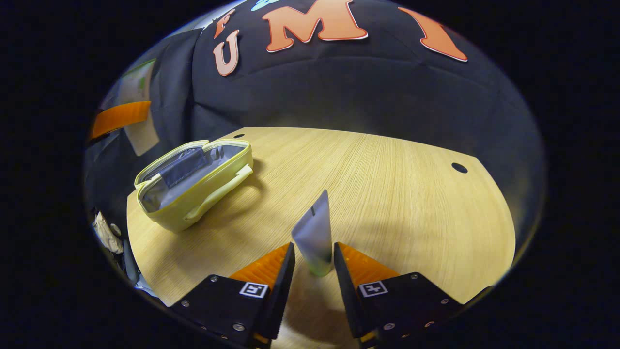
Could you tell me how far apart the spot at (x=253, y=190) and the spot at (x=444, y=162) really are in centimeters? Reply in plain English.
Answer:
About 50.6 cm apart.
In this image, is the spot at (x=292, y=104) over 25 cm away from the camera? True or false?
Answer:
true
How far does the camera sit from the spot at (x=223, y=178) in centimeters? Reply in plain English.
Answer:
The depth is 25.5 cm.
